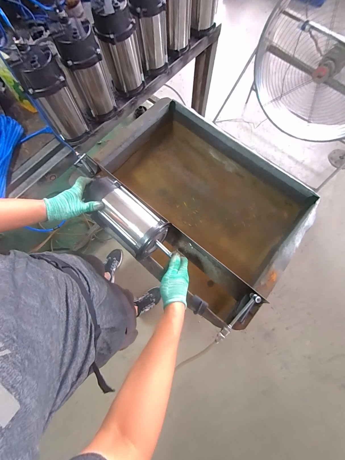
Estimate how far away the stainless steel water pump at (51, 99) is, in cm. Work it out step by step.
Edge pixels: (26, 52), (80, 140)
Real size: about 34.6 cm
Size in the image = sqrt((80 - 26)^2 + (140 - 52)^2) = 103 px
Focal length: about 190 px
Depth = focal length * real size / size in the image = 190 * 34.6 / 103 = 63.8 cm
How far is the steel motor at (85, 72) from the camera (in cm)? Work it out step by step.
Edge pixels: (61, 13), (106, 120)
Real size: about 41.4 cm
Size in the image = sqrt((106 - 61)^2 + (120 - 13)^2) = 116 px
Depth = focal length * real size / size in the image = 190 * 41.4 / 116 = 67.8 cm
